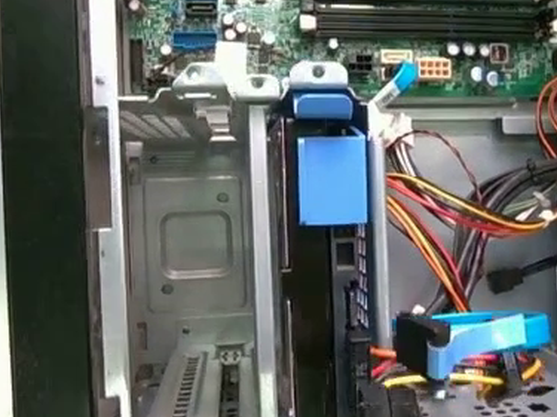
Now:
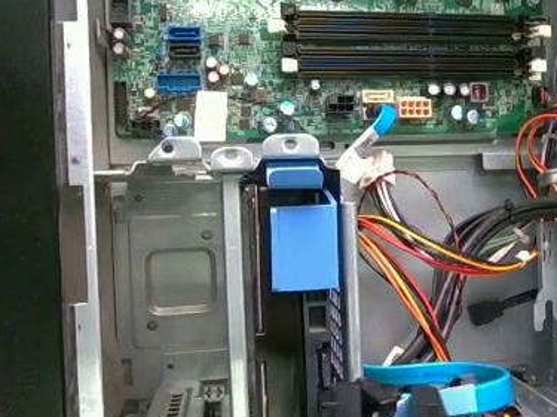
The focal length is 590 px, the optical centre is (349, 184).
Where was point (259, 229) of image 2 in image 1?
[285, 163]
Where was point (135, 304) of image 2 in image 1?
[150, 268]
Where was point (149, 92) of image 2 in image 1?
[165, 50]
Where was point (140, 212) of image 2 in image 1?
[155, 175]
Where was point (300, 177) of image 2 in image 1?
[330, 104]
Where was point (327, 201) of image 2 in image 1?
[355, 134]
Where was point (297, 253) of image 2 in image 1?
[325, 185]
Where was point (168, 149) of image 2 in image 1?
[193, 75]
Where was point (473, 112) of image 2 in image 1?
[492, 74]
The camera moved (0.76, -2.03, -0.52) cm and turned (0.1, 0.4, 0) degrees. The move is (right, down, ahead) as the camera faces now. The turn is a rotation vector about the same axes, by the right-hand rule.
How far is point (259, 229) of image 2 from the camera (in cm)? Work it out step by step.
Match in image 1: (285, 163)
Lens distortion: small
Corrected for the turn = (285, 163) rotated by (-0.1, -0.4, 0) degrees = (281, 164)
Parallax in y = 164 - 229 = -65 px
Pixels from centre = 164 - 184 = -20 px
Depth = (focal length × move down - pixels from centre × move ahead) / parallax = (590 × (-2.03) - (-20) × (-0.52)) / (-65) = (-1197.7 - 10.4) / (-65) = -1208.1 / (-65) = 18.6 cm
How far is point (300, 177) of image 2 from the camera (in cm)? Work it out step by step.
Match in image 1: (330, 104)
Lens distortion: small
Corrected for the turn = (330, 104) rotated by (-0.1, -0.4, 0) degrees = (326, 105)
Parallax in y = 105 - 177 = -72 px
Pixels from centre = 105 - 184 = -79 px
Depth = (focal length × move down - pixels from centre × move ahead) / parallax = (590 × (-2.03) - (-79) × (-0.52)) / (-72) = (-1197.7 - 41.08) / (-72) = -1238.78 / (-72) = 17.2 cm
